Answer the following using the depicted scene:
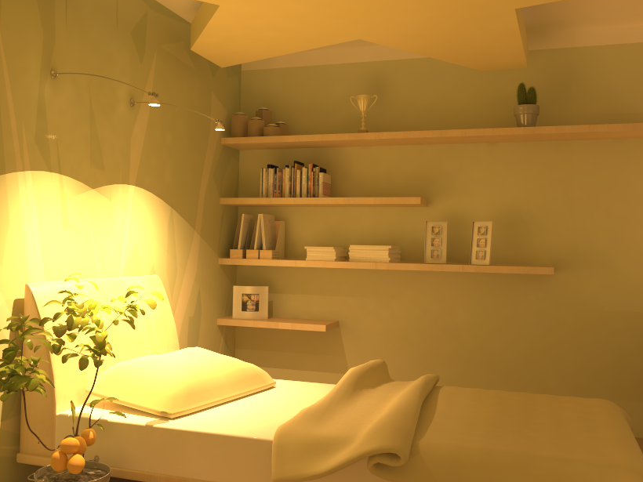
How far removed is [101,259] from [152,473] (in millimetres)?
1175

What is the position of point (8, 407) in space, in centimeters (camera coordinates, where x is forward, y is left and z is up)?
(276, 126, -67)

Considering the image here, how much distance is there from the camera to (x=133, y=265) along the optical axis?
11.9ft

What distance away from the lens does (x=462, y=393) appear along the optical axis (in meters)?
3.13

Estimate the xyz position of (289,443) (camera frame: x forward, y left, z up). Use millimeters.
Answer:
(2378, 109, -692)

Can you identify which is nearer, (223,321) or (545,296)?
(545,296)

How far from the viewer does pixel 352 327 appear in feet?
15.2

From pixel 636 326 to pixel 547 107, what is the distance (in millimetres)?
1392

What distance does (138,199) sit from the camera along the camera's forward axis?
3.64m

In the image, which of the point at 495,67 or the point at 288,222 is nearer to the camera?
the point at 495,67

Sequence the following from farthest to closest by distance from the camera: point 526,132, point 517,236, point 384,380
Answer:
point 517,236
point 526,132
point 384,380

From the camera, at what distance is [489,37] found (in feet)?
11.7

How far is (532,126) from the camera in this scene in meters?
4.09

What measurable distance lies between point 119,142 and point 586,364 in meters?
2.95

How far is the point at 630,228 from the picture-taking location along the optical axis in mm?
4133

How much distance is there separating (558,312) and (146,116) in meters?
2.67

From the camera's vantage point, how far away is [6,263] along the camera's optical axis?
274cm

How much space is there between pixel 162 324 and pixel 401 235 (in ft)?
5.60

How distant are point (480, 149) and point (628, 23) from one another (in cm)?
109

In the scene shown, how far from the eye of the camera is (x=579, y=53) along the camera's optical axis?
4.23 metres

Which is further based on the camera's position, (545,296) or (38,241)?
(545,296)

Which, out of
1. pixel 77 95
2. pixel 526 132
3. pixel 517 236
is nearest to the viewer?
pixel 77 95

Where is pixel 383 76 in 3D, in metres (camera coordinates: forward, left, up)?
(4.58, -0.40, 1.08)
